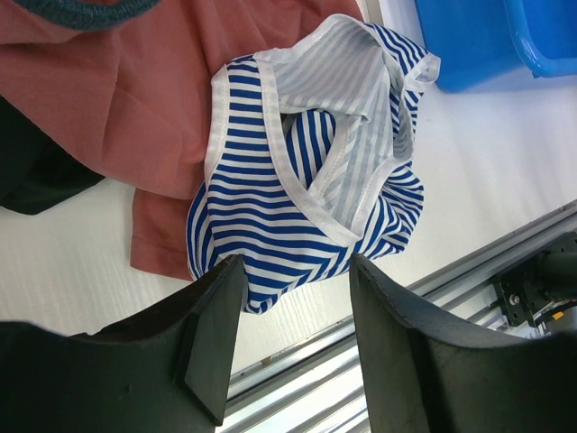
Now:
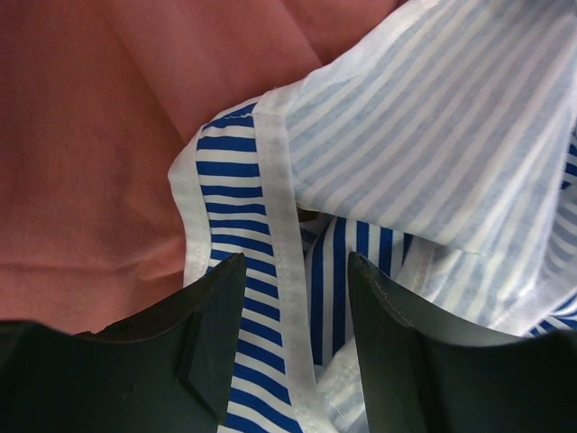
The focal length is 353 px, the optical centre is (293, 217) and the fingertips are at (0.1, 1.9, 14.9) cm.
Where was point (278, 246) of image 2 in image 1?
[269, 130]
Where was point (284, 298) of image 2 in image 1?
[275, 159]
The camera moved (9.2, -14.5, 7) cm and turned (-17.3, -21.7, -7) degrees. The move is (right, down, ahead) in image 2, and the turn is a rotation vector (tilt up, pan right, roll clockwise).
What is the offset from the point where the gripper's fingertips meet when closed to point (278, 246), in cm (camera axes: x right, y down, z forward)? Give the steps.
In image 1: (269, 130)
Lens distortion: small
Without the rotation = (269, 130) rotated by (17.3, 21.7, 7) degrees = (435, 0)
Disparity in y = 0 - 246 = -246 px
Pixels from centre = 0 - 217 = -217 px
Depth = (focal length · move down - pixels from centre · move ahead) / disparity = (353 · (-14.5) - (-217) · 7) / (-246) = (-5118.5 - (-1519)) / (-246) = -3599.5 / (-246) = 14.6 cm
Right of the camera = (x - centre x) · depth / focal length = (278 - 293) · 14.6 / 353 = -0.6 cm
Down from the camera = (y - centre y) · depth / focal length = (246 - 217) · 14.6 / 353 = 1.2 cm
From the fingertips = (right, down, depth) - fingertips = (-0.6, 1.2, 14.6) - (0.1, 1.9, 14.9) = (-0.7, -0.7, -0.3) cm
Between the fingers? yes
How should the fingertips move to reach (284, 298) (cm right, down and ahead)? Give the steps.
In image 1: (275, 159)
Lens distortion: small
Without the rotation = (275, 159) rotated by (17.3, 21.7, 7) degrees = (436, 38)
Disparity in y = 38 - 298 = -260 px
Pixels from centre = 38 - 217 = -179 px
Depth = (focal length · move down - pixels from centre · move ahead) / disparity = (353 · (-14.5) - (-179) · 7) / (-260) = (-5118.5 - (-1253)) / (-260) = -3865.5 / (-260) = 14.9 cm
Right of the camera = (x - centre x) · depth / focal length = (284 - 293) · 14.9 / 353 = -0.4 cm
Down from the camera = (y - centre y) · depth / focal length = (298 - 217) · 14.9 / 353 = 3.4 cm
From the fingertips = (right, down, depth) - fingertips = (-0.4, 3.4, 14.9) - (0.1, 1.9, 14.9) = (-0.5, 1.5, 0.0) cm
Between the fingers? yes
